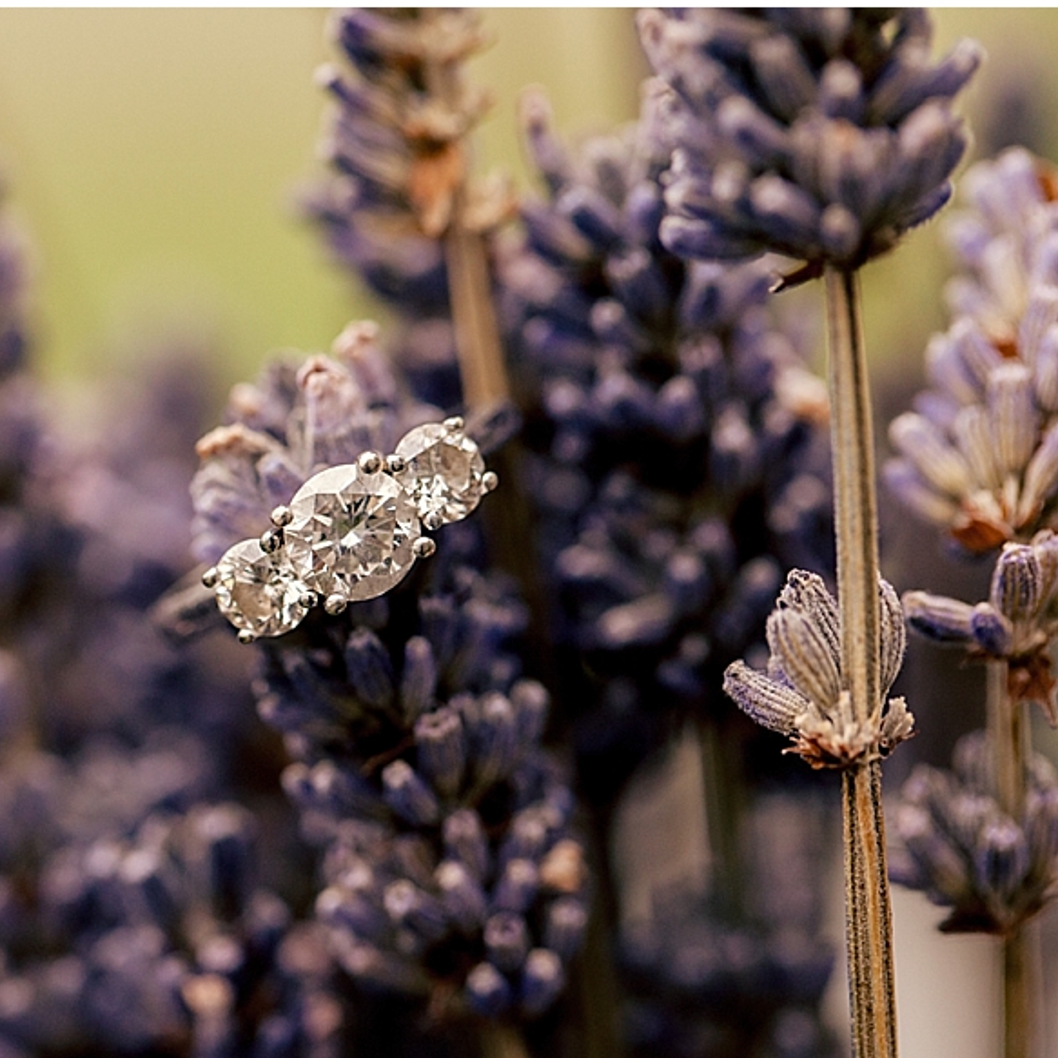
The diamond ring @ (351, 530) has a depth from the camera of 0.122 meters.
